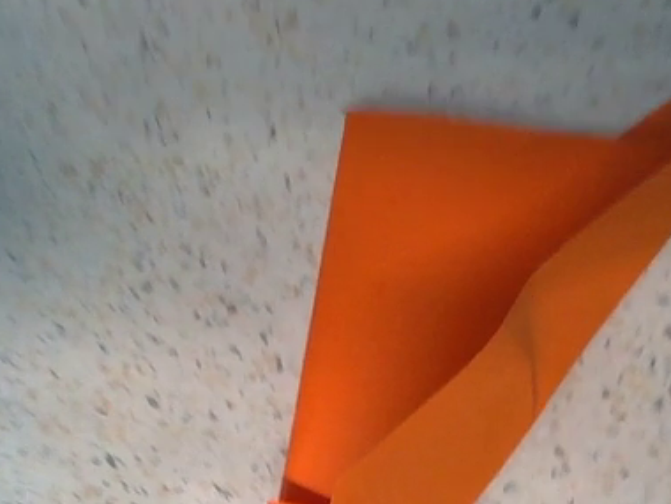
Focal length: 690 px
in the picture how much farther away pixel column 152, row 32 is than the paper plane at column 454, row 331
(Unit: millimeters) 27
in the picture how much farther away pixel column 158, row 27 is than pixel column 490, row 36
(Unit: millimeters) 30
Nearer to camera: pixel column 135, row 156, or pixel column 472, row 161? pixel column 472, row 161
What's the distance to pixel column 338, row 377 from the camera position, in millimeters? 184
